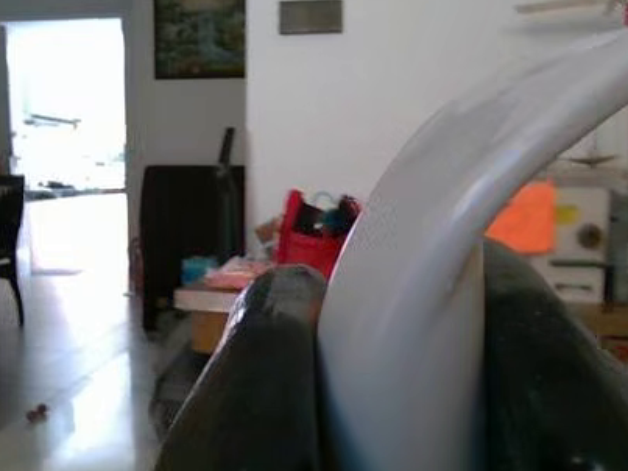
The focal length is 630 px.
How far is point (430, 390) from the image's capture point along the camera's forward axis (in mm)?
64

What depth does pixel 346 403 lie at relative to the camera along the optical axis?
66 mm

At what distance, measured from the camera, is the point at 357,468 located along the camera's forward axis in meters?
0.066

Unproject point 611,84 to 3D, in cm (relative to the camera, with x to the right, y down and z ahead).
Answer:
(2.9, -1.5, 6.4)

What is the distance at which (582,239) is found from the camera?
1.046 metres

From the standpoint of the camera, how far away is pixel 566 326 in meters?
0.067

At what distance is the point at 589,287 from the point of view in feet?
3.356

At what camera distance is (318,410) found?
0.226 ft

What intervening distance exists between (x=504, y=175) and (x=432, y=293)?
0.044 feet

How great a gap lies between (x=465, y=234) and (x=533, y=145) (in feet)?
0.036

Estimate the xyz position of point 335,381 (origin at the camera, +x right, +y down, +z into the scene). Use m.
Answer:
(0.002, 0.016, 0.067)

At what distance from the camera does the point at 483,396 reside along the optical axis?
0.218 feet

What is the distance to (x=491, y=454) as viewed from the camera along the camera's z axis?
0.065 metres

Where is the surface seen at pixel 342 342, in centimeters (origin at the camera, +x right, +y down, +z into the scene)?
(0.3, 1.1, 6.7)
